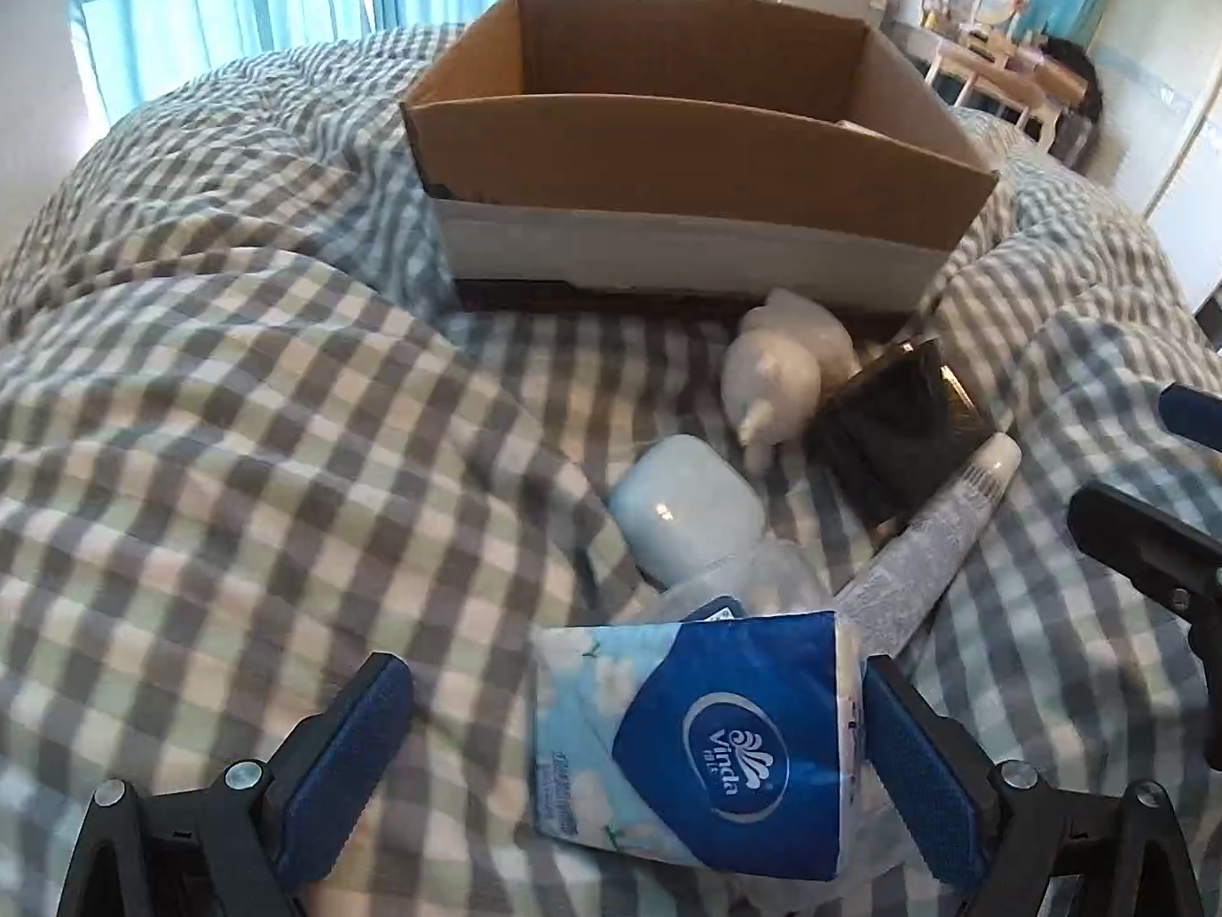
A point one quarter of the way from the blue tissue pack toward the tube lies on which side of the blue tissue pack, left or right?
right
If a portrait-mode effect kept the foreground crisp and blurred the background, which of the white figurine or the blue tissue pack would end up sharper?
the blue tissue pack
At a constant speed, which of the tube or the blue tissue pack would the camera reach sooner if heading straight for it?
the blue tissue pack
Someone behind the camera has a finger on the tube. Should I tell them to slide it right or left to reach the blue tissue pack?
left
